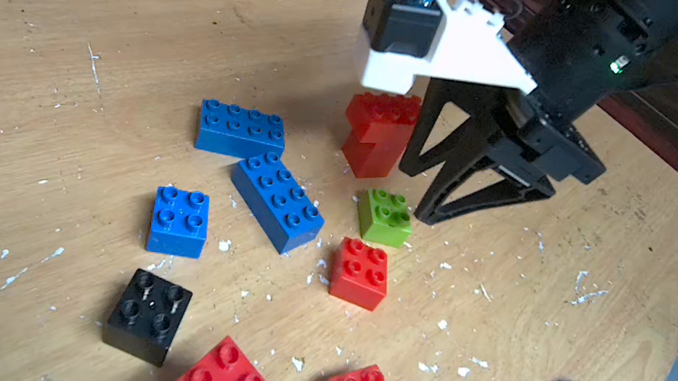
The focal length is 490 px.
Question: How far away from the viewer does the black square @ x=144, y=321 sit?
Answer: Somewhere near 0.233 m.

Question: Width across the red square @ x=361, y=263, please.
Answer: It measures about 0.034 m.

Question: How broad is the black square @ x=144, y=321?
Answer: Around 0.031 m across.

Question: Need depth of the red square @ x=361, y=263 from the camera.
Answer: About 0.307 m.

Question: How much distance lies between the black square @ x=144, y=321 and the lime green brick @ x=386, y=224, point to point?
Answer: About 0.175 m apart.

